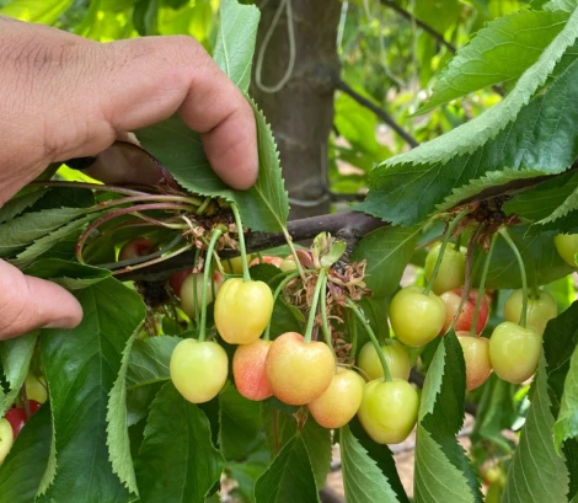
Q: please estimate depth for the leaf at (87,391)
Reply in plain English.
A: Estimated at 421mm.
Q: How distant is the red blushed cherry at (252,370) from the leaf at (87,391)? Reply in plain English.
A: They're about 61mm apart.
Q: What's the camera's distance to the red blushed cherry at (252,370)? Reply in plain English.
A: I'd estimate 402mm.
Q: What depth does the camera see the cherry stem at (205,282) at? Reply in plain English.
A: Estimated at 411mm.
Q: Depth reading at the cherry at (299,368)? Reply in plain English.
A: The cherry at (299,368) sits about 387mm away.
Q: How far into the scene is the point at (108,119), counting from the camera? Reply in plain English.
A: 411mm or so.
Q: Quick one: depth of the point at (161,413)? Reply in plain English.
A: Close to 431mm.
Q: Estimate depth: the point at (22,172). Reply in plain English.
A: Depth: 406mm.
